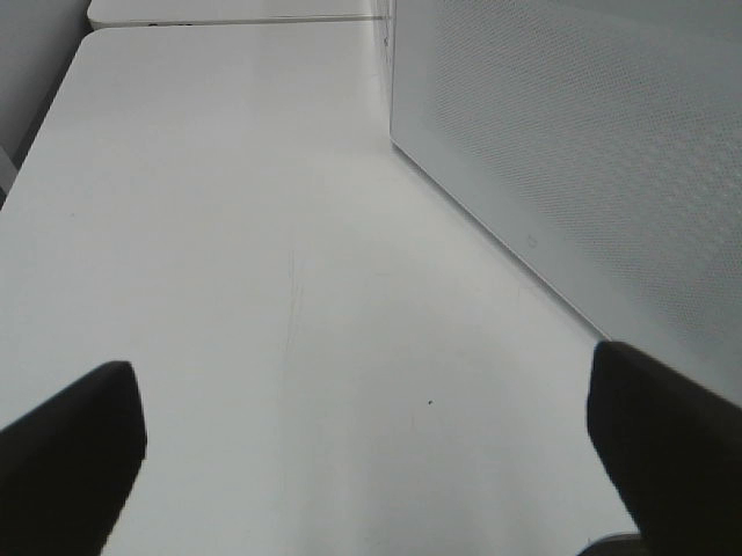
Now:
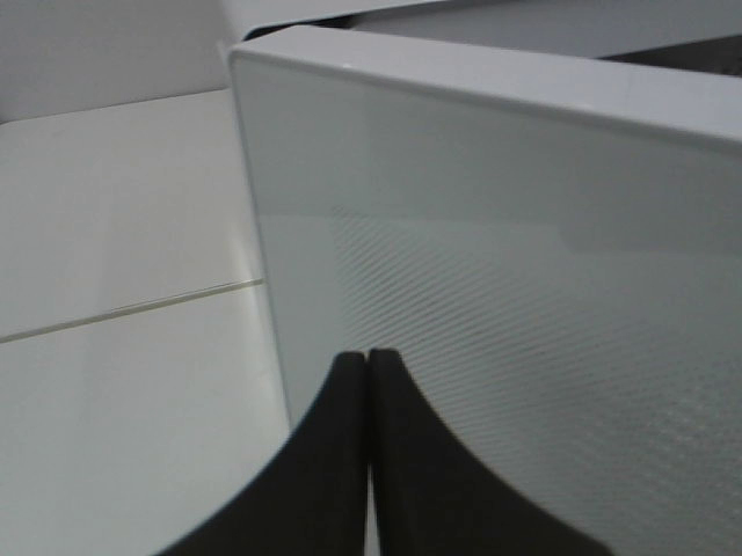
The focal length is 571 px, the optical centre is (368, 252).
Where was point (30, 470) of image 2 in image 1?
[236, 92]
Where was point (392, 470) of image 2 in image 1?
on the gripper
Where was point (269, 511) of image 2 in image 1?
on the gripper
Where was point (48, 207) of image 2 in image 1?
out of view
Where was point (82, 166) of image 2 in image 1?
out of view
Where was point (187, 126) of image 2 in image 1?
out of view
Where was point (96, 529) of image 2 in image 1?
[276, 127]
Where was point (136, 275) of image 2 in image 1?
out of view
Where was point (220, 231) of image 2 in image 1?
out of view
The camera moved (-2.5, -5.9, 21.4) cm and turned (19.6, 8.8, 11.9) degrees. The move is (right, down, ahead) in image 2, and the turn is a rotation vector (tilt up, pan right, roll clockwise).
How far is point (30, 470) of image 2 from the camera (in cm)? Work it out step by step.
Same point in image 1: (236, 92)
Lens distortion: small
Without the rotation = (236, 92) rotated by (-19.6, -8.8, -11.9) degrees = (133, 328)
Shift in y = 328 - 470 = -142 px
Pixels from centre = 328 - 252 = 76 px
Depth = (focal length · move down - pixels from centre · move ahead) / shift = (571 · (-5.9) - 76 · 21.4) / (-142) = (-3368.9 - 1626.4) / (-142) = -4995.3 / (-142) = 35.2 cm
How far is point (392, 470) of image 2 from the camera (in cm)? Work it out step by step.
Same point in image 1: it moves with the camera, so can't triangulate
Depth by eye ≈ 7.8 cm
